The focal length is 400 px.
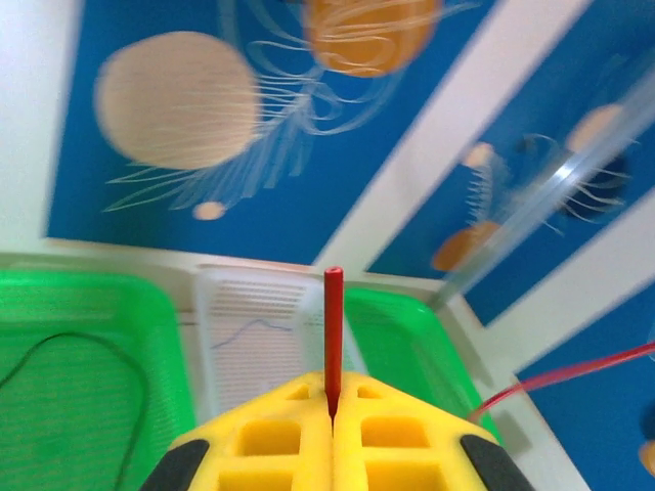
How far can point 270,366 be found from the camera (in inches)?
27.22

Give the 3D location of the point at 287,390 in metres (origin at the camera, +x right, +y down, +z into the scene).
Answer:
(-0.008, 0.030, 0.082)

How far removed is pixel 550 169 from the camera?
77.7 cm

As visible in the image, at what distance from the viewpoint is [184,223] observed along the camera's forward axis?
571 millimetres

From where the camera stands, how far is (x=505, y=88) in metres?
0.586

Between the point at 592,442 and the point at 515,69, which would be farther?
the point at 592,442

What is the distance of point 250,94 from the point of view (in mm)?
463

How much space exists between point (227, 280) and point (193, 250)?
81 millimetres

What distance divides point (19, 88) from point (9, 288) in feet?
0.812

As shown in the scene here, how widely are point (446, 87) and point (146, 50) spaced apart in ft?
1.237

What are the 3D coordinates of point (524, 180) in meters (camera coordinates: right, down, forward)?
(0.380, -0.125, 0.776)

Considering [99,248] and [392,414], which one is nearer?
[392,414]

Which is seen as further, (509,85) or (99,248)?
(509,85)

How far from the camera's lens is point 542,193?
2.644 ft

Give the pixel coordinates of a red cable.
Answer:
(334, 327)

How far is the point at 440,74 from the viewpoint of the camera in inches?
20.89

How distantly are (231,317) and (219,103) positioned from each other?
387 mm

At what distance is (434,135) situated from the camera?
1.999ft
